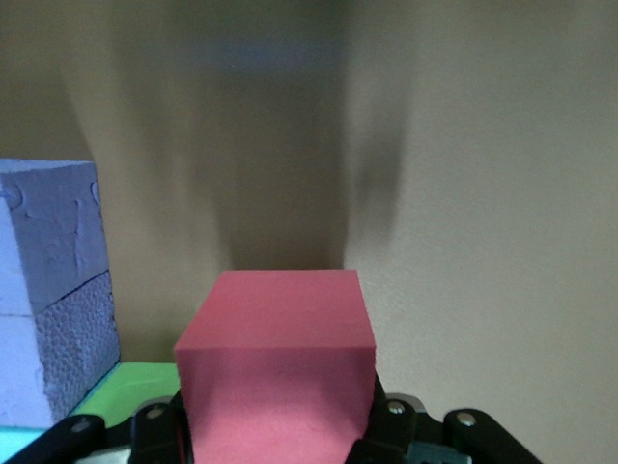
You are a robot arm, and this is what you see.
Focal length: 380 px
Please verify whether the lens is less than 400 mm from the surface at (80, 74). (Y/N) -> Y
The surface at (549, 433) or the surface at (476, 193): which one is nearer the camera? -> the surface at (476, 193)
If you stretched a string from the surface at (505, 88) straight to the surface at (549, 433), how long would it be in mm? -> 208 mm
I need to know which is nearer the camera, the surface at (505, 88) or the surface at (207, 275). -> the surface at (505, 88)
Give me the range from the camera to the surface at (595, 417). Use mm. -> 225 mm
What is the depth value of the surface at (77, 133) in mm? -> 200 mm
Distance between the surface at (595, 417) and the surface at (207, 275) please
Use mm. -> 249 mm
